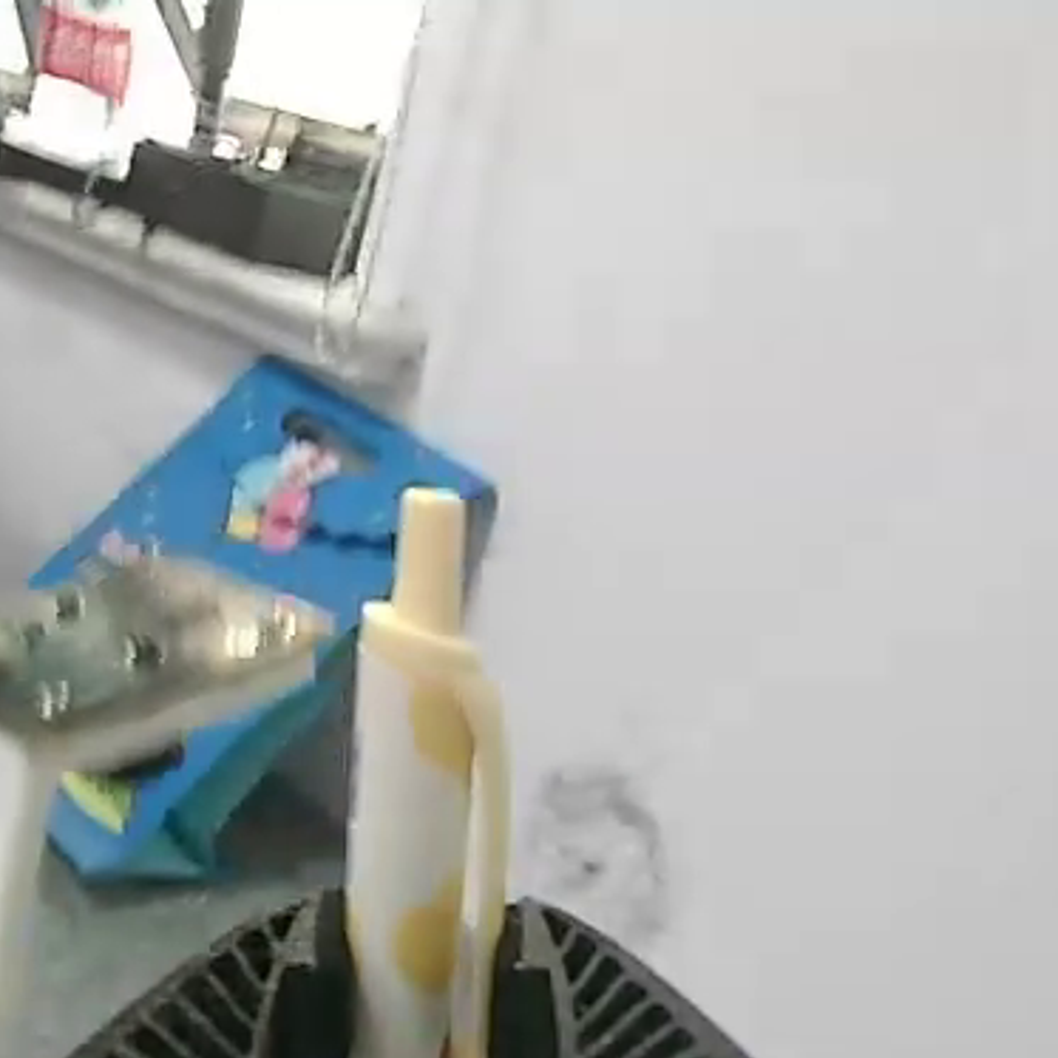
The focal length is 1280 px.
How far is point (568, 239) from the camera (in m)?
0.581
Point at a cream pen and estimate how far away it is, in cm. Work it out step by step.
Position in the image: (429, 886)
Endpoints: (347, 924), (497, 931)
Apparent size = √((497 - 347)² + (931 - 924)²) = 150 px
Physical size ≈ 1.4 cm
Distance from the camera = focal length · physical size / apparent size = 1280 · 1.4 / 150 = 11.9 cm
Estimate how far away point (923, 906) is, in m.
0.498
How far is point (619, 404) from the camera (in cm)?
56.9
